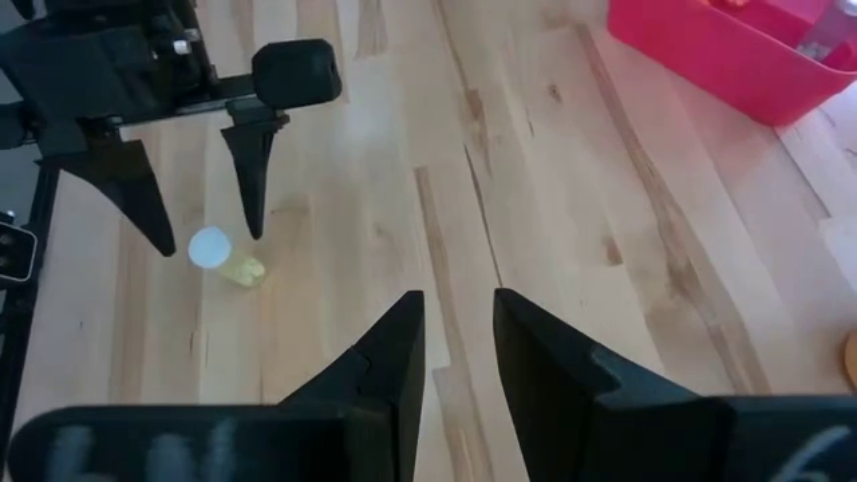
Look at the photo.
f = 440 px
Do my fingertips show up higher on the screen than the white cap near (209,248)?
No.
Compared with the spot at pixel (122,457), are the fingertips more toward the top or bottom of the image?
The fingertips are nearer the top of the image than the spot at pixel (122,457).
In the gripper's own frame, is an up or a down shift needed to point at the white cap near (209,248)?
In the end effector's frame, pointing straight at the white cap near (209,248) requires the gripper to move down.
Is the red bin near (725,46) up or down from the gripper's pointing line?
To aim directly at the red bin near (725,46), the end effector must shift, in its own frame, up.
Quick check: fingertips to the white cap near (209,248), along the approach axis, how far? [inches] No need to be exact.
Around 6 inches to go.
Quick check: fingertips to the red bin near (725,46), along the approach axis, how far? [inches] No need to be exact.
Around 9 inches to go.
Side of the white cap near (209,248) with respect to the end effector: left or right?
Easy: left.
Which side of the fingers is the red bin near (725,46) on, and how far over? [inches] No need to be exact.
Roughly 8 inches to the right for the red bin near (725,46).
